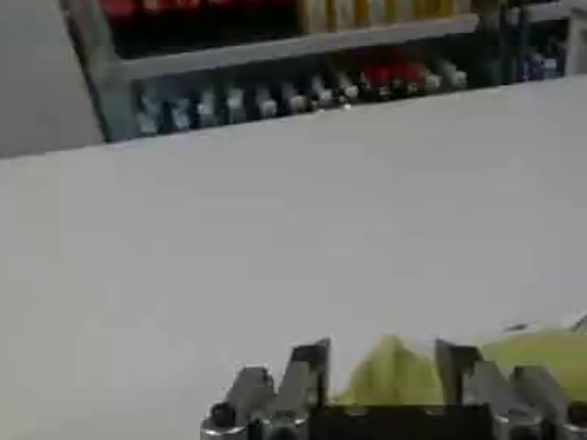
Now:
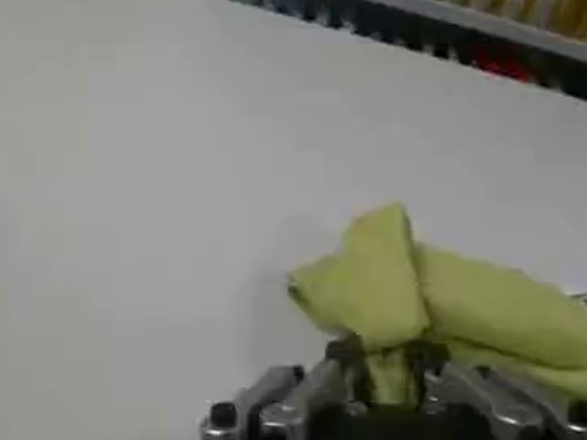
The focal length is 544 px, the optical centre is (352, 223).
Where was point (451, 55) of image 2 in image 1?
[340, 77]
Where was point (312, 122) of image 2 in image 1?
[266, 245]
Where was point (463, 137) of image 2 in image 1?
[406, 189]
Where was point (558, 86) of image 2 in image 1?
[447, 64]
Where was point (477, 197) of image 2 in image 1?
[451, 250]
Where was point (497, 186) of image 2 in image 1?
[461, 228]
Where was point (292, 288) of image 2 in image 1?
out of view
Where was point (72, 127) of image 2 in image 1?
[45, 371]
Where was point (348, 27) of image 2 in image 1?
[236, 94]
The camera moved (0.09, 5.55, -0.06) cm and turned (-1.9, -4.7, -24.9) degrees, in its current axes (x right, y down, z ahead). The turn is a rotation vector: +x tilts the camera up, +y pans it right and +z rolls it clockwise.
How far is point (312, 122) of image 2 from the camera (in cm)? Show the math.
Same point in image 1: (266, 245)
Lens distortion: small
Without the rotation = (266, 245) rotated by (1.9, 4.7, 24.9) degrees = (312, 199)
Disparity in y = 199 − 122 = 77 px
Pixels from centre = 199 − 223 = -24 px
Depth = (focal length × move down − pixels from centre × move ahead) / disparity = (544 × 5.55 − (-24) × (-0.06)) / 77 = (3019.2 − 1.44) / 77 = 3017.76 / 77 = 39.2 cm
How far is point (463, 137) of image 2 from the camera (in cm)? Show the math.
Same point in image 1: (406, 189)
Lens distortion: small
Without the rotation = (406, 189) rotated by (1.9, 4.7, 24.9) degrees = (464, 207)
Disparity in y = 207 − 137 = 70 px
Pixels from centre = 207 − 223 = -16 px
Depth = (focal length × move down − pixels from centre × move ahead) / disparity = (544 × 5.55 − (-16) × (-0.06)) / 70 = (3019.2 − 0.96) / 70 = 3018.24 / 70 = 43.1 cm
